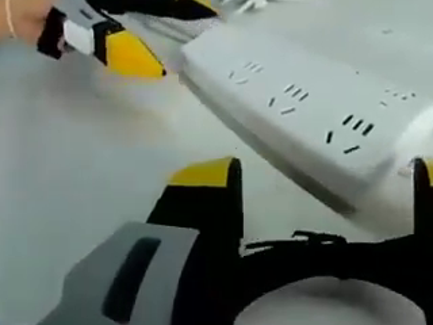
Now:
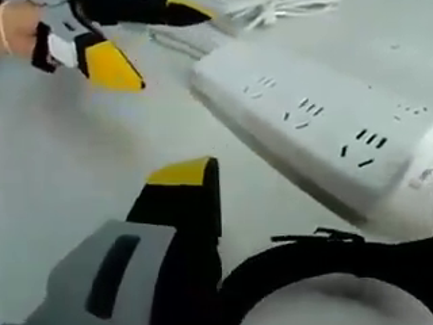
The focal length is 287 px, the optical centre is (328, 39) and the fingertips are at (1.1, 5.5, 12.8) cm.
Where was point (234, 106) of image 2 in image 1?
[220, 91]
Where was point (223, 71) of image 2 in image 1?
[210, 55]
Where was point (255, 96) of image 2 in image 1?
[240, 82]
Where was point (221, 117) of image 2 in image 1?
[206, 102]
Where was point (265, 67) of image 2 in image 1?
[253, 51]
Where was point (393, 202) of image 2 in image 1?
[380, 190]
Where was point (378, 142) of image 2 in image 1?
[364, 129]
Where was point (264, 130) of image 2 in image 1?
[249, 116]
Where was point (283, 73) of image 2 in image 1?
[270, 58]
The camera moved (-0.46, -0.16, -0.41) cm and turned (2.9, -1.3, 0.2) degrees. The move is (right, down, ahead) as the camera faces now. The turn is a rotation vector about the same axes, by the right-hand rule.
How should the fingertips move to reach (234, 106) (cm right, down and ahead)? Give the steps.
Same point in image 1: (220, 91)
Lens distortion: small
Without the rotation = (220, 91) rotated by (-2.9, 1.3, -0.2) degrees = (226, 106)
Shift in x = 226 - 234 = -8 px, too small to triangulate
Depth by eye: about 20.1 cm
Right of the camera: about -6.9 cm
Down from the camera: about 5.0 cm
From the fingertips = (right, down, depth) - fingertips = (-6.9, 5.0, 20.1) - (1.1, 5.5, 12.8) = (-8.0, -0.5, 7.3) cm
Between the fingers? no
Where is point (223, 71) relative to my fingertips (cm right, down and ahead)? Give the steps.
Same point in image 1: (210, 55)
Lens distortion: small
Without the rotation = (210, 55) rotated by (-2.9, 1.3, -0.2) degrees = (217, 70)
Shift in x = 217 - 223 = -6 px, too small to triangulate
Depth by eye: about 23.7 cm
Right of the camera: about -9.1 cm
Down from the camera: about 2.8 cm
From the fingertips = (right, down, depth) - fingertips = (-9.1, 2.8, 23.7) - (1.1, 5.5, 12.8) = (-10.2, -2.7, 10.9) cm
Between the fingers? no
